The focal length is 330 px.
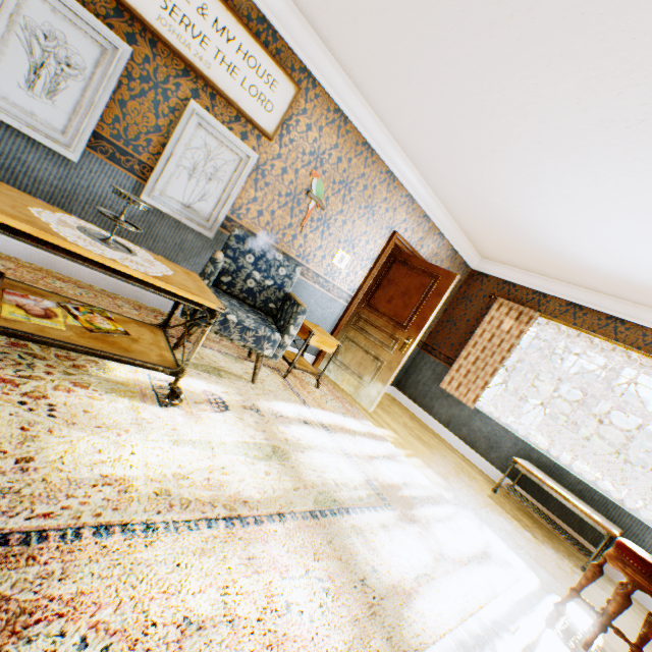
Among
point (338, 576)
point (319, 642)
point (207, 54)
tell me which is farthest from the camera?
point (207, 54)

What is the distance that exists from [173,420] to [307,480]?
0.92 metres

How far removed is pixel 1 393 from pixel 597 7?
3520 millimetres

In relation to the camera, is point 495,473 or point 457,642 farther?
point 495,473

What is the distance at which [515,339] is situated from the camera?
537cm

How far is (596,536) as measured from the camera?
13.4 feet

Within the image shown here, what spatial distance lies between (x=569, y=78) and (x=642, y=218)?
1.62 meters

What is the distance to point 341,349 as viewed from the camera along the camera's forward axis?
5145mm

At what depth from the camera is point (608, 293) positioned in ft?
15.3

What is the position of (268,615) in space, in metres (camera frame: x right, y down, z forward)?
(-0.21, 1.06, 1.19)

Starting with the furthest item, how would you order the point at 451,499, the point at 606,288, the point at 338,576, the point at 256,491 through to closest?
the point at 606,288
the point at 451,499
the point at 256,491
the point at 338,576

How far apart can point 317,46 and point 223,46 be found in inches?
37.6

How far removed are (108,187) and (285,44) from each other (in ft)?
7.15

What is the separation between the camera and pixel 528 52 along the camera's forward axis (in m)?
2.18

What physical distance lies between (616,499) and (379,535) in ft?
13.4

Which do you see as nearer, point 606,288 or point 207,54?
point 207,54

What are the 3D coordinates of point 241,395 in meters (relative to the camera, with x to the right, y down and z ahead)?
(-0.70, 0.59, 2.73)

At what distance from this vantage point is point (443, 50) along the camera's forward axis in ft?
8.29

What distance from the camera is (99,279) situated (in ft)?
10.3

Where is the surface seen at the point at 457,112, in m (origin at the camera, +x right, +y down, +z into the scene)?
(1.24, -2.00, 3.05)

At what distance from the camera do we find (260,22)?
2.99 m

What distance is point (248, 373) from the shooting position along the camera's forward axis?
3.29m
